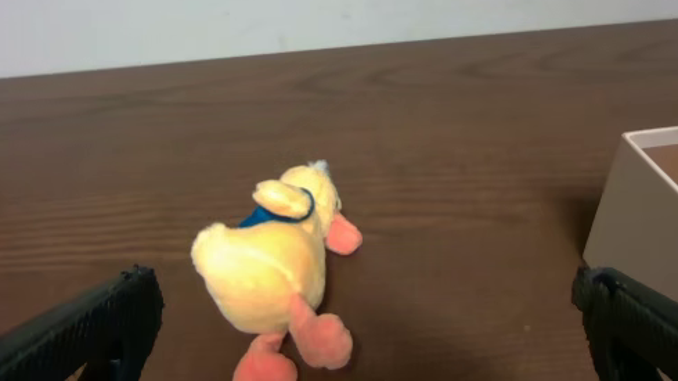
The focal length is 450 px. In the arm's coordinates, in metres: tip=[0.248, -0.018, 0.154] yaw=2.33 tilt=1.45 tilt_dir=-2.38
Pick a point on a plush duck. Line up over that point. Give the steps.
Plush duck: at (259, 261)
Where the gripper would land: below the image
Gap right in the image ≈ -0.062 m
Gap up in the image ≈ 0.104 m
Image right, in the arm's axes = (cos(yaw), sin(yaw)) = (cos(2.33), sin(2.33)) = (-0.688, 0.725)
Image up, in the arm's axes = (-sin(yaw), cos(yaw)) = (-0.725, -0.688)
Move = gap right × image right + gap up × image up = -0.062 × (-0.688, 0.725) + 0.104 × (-0.725, -0.688) = (-0.033, -0.117) m
Target = tip + move = (0.248, -0.018) + (-0.033, -0.117) = (0.215, -0.135) m
Distance to move = √((-0.033)² + (-0.117)²) = 0.122 m
Lined up before the move (within 0.02 m)? 0.122 ≥ 0.02, so no
